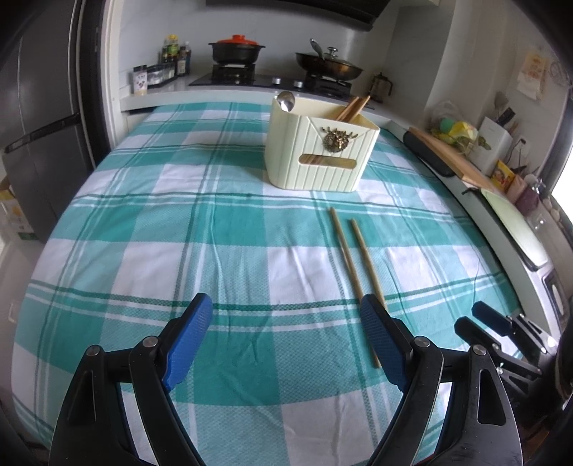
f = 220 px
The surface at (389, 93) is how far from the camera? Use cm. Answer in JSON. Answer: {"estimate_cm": 96.3}
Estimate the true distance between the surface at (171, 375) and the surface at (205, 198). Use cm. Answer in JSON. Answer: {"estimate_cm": 27.3}
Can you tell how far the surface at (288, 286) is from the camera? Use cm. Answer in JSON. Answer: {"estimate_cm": 23.1}
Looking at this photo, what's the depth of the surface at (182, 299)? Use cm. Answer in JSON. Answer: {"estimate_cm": 19.8}
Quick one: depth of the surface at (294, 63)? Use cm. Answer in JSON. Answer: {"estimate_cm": 95.9}
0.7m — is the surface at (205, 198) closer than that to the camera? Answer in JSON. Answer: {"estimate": true}
